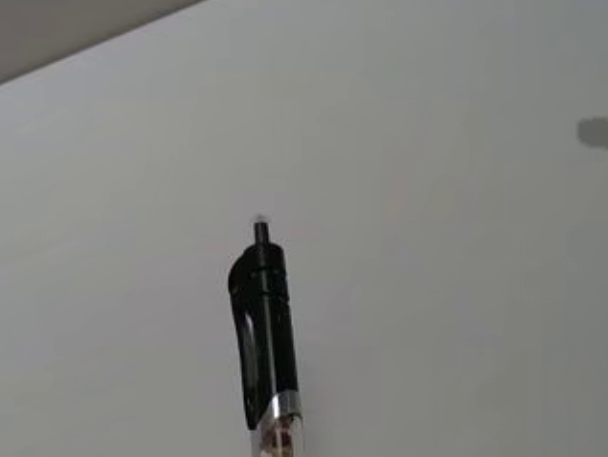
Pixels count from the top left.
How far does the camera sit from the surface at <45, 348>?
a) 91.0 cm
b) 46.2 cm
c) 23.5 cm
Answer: c
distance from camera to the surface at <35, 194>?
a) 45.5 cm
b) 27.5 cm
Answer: b
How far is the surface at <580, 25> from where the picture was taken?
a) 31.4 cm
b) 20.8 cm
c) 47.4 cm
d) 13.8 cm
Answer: a
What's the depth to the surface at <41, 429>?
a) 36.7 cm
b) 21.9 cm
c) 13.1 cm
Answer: b
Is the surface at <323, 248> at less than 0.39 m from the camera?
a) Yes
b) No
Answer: a
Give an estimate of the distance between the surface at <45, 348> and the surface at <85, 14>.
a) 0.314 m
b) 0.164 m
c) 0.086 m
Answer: b
